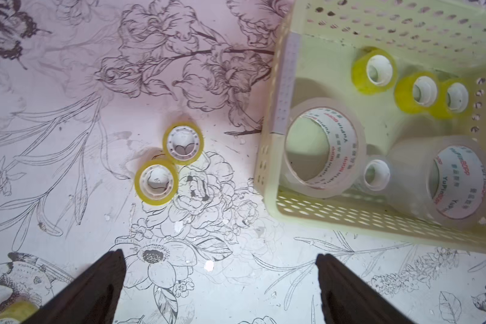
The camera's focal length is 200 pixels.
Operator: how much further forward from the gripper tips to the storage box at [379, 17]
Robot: 0.183m or so.
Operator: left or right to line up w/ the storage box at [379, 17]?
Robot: Right, I think.
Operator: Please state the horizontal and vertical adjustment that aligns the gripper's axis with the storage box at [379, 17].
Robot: It's 0.166m right and 0.106m up.
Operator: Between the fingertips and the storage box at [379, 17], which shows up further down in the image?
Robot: The fingertips are further down in the image.
